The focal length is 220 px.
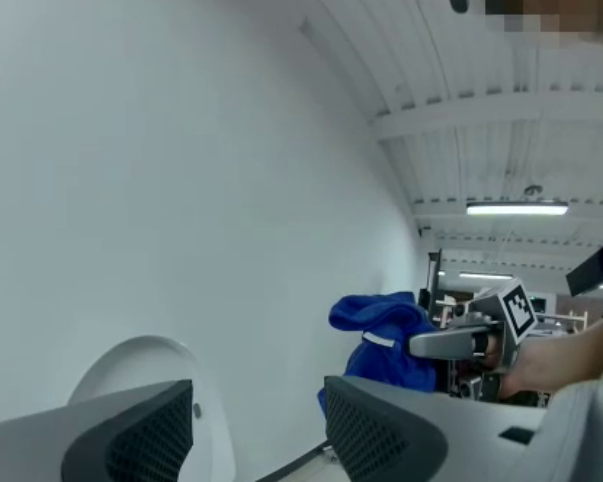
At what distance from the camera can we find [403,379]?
198mm

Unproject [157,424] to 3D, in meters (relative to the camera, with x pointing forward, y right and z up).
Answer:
(0.046, -0.045, -0.058)

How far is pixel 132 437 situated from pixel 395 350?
0.767 ft

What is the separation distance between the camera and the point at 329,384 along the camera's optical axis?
0.281ft

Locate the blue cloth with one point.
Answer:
(382, 330)

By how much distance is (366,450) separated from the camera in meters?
0.056

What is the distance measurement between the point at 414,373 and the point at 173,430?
237mm

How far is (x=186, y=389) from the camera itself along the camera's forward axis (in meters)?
0.068

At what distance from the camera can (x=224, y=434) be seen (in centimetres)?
38.3

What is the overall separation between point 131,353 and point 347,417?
0.447 m

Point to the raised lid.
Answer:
(137,369)

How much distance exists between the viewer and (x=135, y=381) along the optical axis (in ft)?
0.987

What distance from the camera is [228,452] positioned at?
36.6 cm

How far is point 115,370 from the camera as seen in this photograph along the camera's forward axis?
275 mm

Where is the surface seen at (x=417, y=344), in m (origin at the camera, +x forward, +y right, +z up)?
(0.205, 0.125, -0.104)

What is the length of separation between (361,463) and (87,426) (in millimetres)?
91
